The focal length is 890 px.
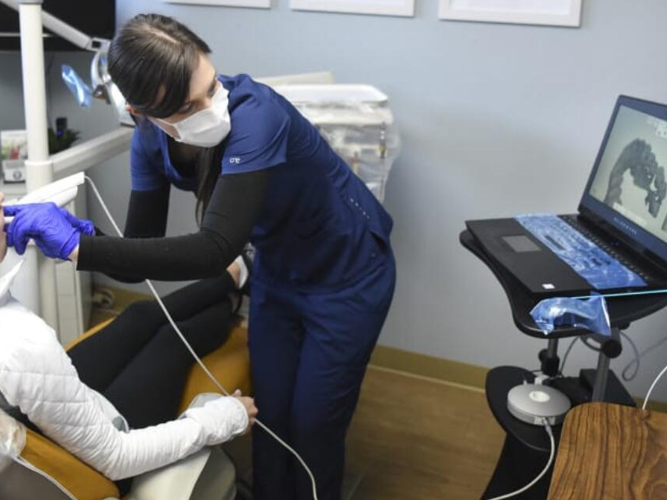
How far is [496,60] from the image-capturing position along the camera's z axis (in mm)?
2455

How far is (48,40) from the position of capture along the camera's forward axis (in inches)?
107

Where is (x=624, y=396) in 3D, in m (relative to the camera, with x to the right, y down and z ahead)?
(0.58, 0.29, 1.83)

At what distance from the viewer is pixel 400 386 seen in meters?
2.81

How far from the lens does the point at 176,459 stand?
57.2 inches

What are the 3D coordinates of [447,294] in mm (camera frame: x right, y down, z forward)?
(345, 135, 2741)

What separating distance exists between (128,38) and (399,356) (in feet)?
5.55

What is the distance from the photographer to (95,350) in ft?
5.74

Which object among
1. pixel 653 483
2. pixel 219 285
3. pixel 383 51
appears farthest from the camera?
pixel 383 51

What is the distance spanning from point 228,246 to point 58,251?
275mm

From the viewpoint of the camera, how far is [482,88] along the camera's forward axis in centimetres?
250

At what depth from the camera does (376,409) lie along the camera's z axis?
268cm

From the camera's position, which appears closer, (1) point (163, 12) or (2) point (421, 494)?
(2) point (421, 494)

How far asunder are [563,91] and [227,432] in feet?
4.60

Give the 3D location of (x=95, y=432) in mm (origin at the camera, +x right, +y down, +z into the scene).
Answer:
(-359, 276, 1327)

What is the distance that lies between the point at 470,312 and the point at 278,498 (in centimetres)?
102

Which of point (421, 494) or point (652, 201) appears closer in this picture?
point (652, 201)

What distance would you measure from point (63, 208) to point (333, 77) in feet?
3.81

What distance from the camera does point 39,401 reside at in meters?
1.23

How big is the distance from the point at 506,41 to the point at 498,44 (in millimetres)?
22

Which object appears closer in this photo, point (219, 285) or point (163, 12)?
point (219, 285)

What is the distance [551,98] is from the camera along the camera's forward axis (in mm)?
2440

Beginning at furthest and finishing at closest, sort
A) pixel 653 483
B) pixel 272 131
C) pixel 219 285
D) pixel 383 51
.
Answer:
pixel 383 51
pixel 219 285
pixel 272 131
pixel 653 483
